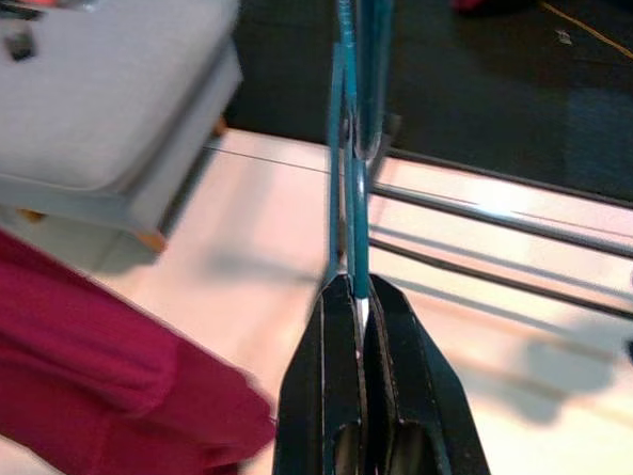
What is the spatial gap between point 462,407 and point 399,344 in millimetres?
14

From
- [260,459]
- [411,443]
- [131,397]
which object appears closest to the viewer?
[411,443]

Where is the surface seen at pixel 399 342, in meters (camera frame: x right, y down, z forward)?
(0.015, 0.019, 0.079)

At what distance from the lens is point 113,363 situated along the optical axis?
31.3cm

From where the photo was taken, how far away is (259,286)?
0.84m

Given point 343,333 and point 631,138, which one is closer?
point 343,333

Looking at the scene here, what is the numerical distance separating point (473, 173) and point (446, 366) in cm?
94.7

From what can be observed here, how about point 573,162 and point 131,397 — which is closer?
point 131,397

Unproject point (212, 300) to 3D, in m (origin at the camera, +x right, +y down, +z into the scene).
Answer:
(-0.198, 0.120, 0.837)

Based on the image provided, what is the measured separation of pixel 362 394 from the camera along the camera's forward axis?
6.9cm

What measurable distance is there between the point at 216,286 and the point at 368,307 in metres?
0.80

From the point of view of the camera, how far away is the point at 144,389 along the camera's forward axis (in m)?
0.33

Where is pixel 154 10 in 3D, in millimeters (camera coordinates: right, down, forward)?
(-300, -420, 797)

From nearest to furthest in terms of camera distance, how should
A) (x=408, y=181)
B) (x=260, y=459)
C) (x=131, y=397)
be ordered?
(x=131, y=397) → (x=260, y=459) → (x=408, y=181)

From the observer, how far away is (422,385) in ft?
0.23

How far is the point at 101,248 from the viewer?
91.7cm

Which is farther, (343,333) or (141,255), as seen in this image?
(141,255)

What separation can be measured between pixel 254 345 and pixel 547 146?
779mm

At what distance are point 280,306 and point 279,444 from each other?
76.2 cm

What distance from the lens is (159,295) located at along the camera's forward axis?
33.53 inches

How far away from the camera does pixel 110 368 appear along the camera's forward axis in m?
0.31

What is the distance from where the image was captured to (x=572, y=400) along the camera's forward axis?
70.6cm

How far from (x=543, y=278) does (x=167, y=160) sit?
28.39 inches
